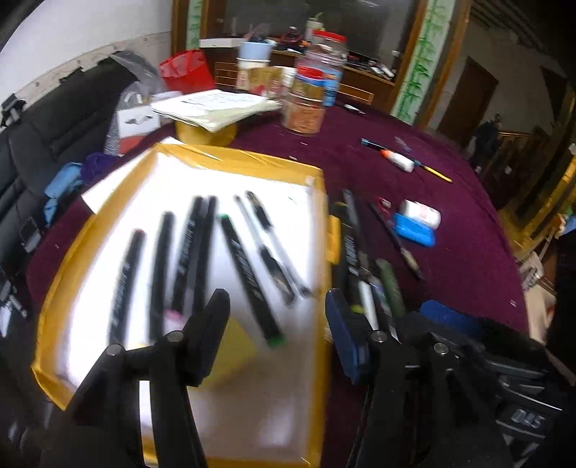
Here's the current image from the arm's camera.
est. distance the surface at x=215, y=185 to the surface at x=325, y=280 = 178 mm
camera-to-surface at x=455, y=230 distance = 314 mm
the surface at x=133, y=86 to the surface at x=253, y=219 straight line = 1174 mm
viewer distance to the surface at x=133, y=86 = 773 mm
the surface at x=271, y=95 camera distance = 370 mm
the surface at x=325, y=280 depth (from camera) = 171 mm
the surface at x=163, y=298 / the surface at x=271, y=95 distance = 396 mm
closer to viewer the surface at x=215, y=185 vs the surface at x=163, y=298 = the surface at x=163, y=298
